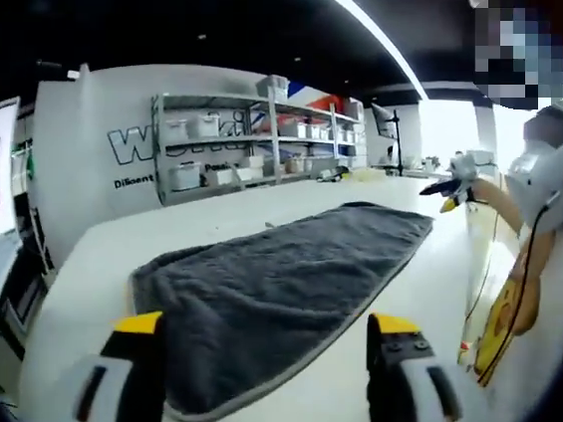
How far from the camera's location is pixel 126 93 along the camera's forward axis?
5.791 feet

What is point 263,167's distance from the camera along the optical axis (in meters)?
3.03

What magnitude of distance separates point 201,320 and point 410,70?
485.6 centimetres

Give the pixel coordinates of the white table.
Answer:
[93,270]

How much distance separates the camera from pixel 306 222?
547 mm

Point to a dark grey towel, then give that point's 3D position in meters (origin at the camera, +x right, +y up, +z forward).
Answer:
(281,281), at (0.000, -0.098, 0.283)

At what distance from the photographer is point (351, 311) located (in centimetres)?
21.7

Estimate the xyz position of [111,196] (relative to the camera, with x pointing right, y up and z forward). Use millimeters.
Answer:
(-1980, 195, 1838)

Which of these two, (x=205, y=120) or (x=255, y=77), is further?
(x=255, y=77)

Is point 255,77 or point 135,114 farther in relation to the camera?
point 255,77

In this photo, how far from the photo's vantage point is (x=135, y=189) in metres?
2.04

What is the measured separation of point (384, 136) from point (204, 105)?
231.7 centimetres

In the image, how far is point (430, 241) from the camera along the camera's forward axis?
0.38 meters

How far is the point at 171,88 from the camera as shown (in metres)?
2.19

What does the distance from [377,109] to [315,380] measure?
7.952ft

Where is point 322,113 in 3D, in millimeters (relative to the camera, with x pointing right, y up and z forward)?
(826, 1960, 3846)

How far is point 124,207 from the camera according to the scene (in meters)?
1.96

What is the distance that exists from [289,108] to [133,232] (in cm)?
336.4
